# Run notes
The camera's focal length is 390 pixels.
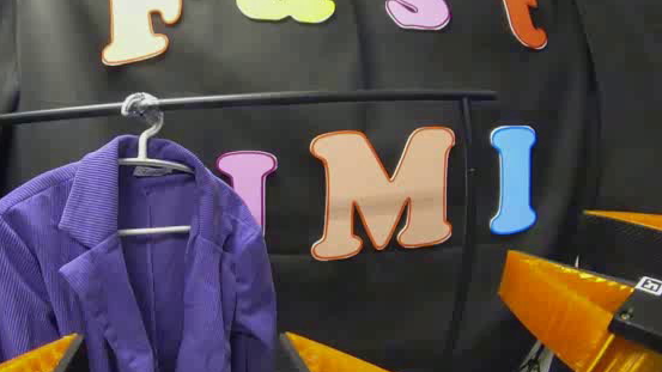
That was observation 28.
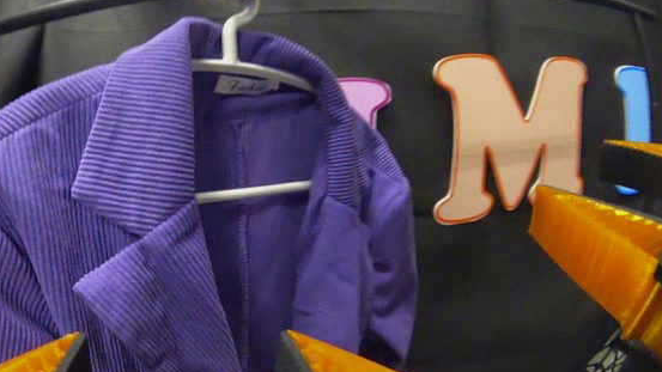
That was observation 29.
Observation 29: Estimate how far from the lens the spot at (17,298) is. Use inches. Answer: around 5.0 inches
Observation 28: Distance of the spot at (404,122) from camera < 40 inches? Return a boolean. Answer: true
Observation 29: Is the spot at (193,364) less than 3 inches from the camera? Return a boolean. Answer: false
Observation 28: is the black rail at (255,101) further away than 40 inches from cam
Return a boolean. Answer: false
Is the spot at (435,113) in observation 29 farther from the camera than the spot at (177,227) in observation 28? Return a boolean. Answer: true
